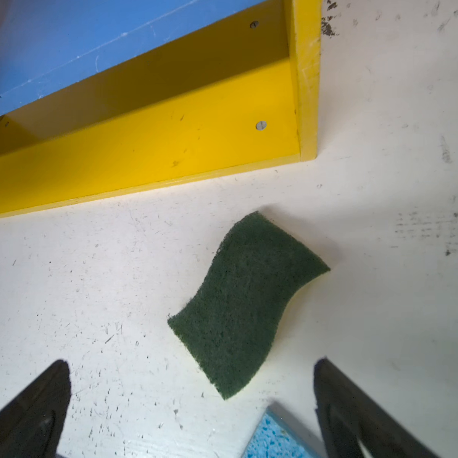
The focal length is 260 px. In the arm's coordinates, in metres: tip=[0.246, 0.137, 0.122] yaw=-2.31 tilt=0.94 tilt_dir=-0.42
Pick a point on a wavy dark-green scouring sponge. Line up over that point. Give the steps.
Wavy dark-green scouring sponge: pixel (242, 300)
Going straight down, the gripper lands at: (246, 361)
Offset right in the picture ≈ 0.000 m
Offset up in the picture ≈ 0.037 m
Picture right, in the arm's axes = (cos(yaw), sin(yaw)) = (cos(-2.31), sin(-2.31)) = (-0.674, -0.739)
Picture up, in the arm's axes = (-sin(yaw), cos(yaw)) = (0.739, -0.674)
Move = offset right × picture right + offset up × picture up = 0.000 × (-0.674, -0.739) + 0.037 × (0.739, -0.674) = (0.027, -0.025) m
Goal = tip + move = (0.246, 0.137) + (0.027, -0.025) = (0.273, 0.112) m
Distance to move = √(0.027² + (-0.025)²) = 0.037 m
Lined up before moving (within 0.02 m)? 0.037 ≥ 0.02, so no
